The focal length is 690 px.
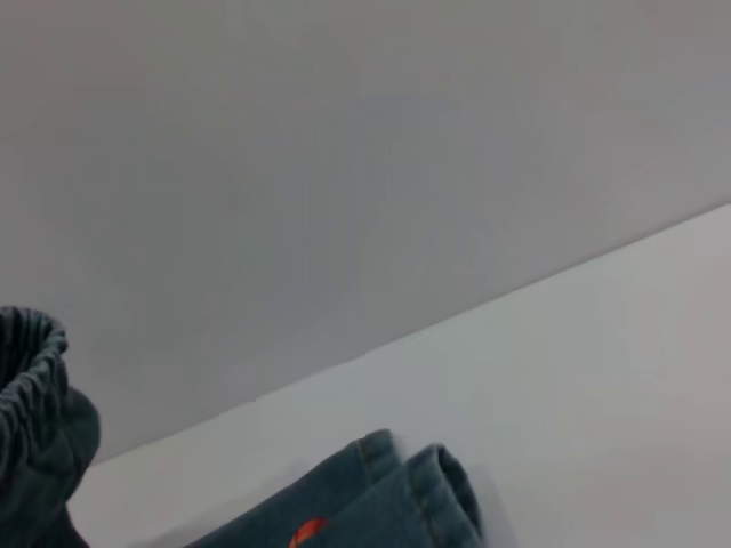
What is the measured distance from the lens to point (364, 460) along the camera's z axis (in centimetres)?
36.2

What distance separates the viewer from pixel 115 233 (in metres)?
0.44

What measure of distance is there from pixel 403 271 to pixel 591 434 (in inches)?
6.61

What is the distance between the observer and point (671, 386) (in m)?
0.30

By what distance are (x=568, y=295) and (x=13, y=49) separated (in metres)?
0.33

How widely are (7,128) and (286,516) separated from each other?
0.888 ft

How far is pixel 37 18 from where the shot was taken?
365mm

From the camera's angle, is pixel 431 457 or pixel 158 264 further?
pixel 158 264

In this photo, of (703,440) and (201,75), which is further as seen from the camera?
(201,75)

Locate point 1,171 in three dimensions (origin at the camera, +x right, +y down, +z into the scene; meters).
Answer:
(-0.223, -0.062, 0.419)

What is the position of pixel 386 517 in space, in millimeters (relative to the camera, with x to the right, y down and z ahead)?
(6, 103, 294)

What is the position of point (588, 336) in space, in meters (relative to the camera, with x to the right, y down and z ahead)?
(0.109, 0.031, 0.352)

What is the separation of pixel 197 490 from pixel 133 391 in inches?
4.14

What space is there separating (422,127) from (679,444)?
0.20 meters

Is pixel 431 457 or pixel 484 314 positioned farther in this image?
pixel 484 314

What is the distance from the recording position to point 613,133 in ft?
1.19

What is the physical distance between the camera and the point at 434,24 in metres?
0.34

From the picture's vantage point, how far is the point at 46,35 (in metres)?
0.37

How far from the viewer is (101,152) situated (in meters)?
0.41

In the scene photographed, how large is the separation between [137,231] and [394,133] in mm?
177

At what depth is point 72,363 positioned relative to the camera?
1.665 ft
